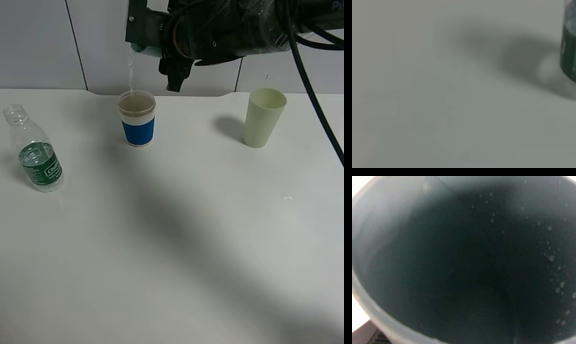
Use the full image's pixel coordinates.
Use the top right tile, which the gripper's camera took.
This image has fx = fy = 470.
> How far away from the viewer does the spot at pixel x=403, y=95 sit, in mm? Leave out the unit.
430
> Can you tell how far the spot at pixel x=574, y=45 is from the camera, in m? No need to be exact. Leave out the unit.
0.37
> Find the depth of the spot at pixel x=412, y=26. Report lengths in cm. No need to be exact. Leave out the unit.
49
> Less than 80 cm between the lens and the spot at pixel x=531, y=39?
yes
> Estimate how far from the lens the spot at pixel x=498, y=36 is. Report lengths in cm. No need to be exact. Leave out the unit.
47
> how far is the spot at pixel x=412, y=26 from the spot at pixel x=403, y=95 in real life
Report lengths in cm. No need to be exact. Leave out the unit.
9
